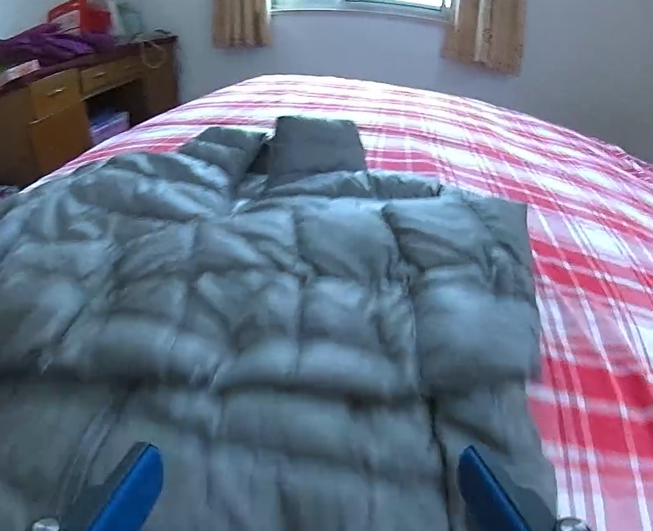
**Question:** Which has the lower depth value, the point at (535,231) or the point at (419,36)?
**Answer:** The point at (535,231)

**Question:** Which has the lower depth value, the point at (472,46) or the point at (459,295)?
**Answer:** The point at (459,295)

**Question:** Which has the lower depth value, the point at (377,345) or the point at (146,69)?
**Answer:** The point at (377,345)

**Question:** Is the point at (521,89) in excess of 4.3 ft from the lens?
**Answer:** Yes

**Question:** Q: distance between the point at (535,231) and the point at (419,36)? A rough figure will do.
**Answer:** Around 6 ft

